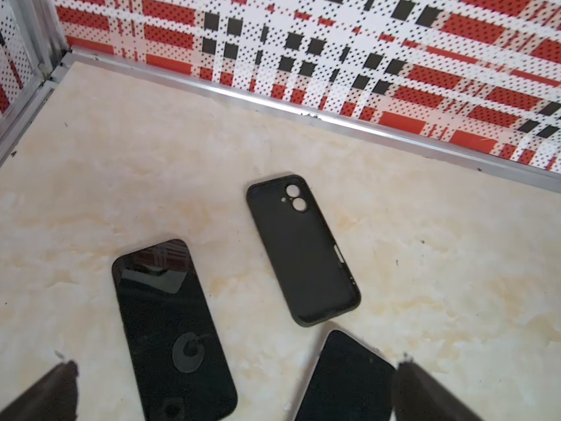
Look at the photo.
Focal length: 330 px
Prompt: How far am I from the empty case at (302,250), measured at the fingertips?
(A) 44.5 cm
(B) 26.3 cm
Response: B

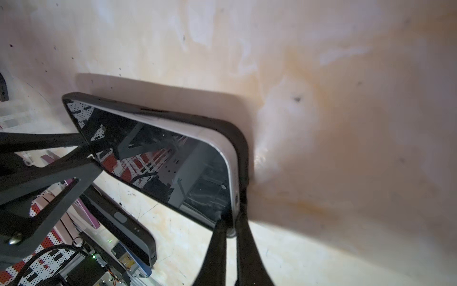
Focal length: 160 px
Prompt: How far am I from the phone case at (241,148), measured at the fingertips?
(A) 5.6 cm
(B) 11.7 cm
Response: A

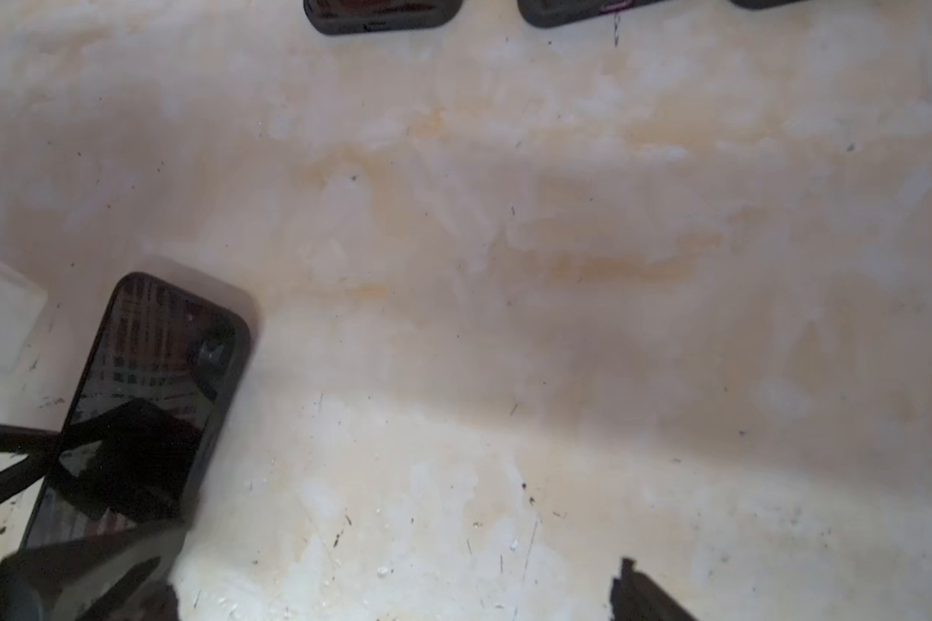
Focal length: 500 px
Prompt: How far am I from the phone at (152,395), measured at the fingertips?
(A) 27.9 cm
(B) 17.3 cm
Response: B

